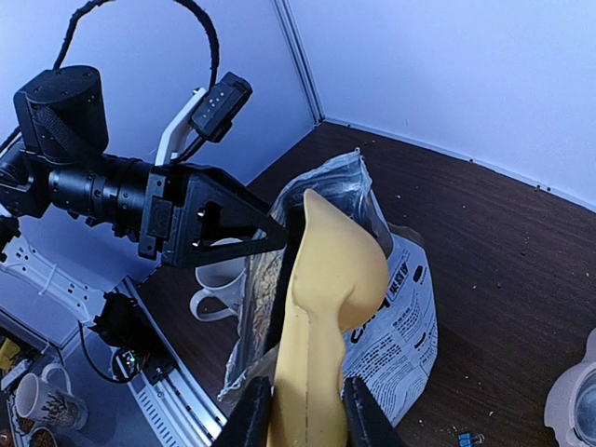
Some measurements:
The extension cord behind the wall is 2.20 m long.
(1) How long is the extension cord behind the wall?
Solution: The extension cord is 2.20 m long.
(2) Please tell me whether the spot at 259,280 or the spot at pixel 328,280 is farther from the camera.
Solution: spot at 259,280
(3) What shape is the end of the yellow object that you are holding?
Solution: It is rounded, like the bowl of a scoop, and comes to a point at the tip.
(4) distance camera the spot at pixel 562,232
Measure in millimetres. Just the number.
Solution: 459
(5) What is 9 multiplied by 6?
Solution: 54
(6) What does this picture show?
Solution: It shows a yellow scoop-like object held in front of an open printed bag on a dark wooden surface, with a black robot arm nearby.
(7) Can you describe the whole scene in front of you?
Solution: A yellow scoop-like object is held in the dark gripper at the bottom, in front of an open bag with printing on it. The bag stands on a dark brown wooden surface, with a black robot arm and gripper reaching in from the left and a white mug behind it. Pale walls surround the work area, and another mug sits at the lower left.
